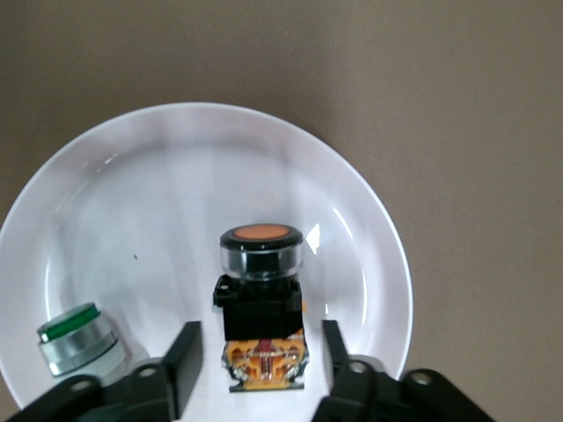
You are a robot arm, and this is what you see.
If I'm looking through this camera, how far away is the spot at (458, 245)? 16.6cm
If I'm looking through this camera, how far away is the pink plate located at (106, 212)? 15.6cm
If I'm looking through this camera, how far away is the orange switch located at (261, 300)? 13.6cm
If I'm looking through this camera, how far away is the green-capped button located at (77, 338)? 14.0cm
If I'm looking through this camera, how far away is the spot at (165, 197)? 15.5cm
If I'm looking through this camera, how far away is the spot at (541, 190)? 16.3cm
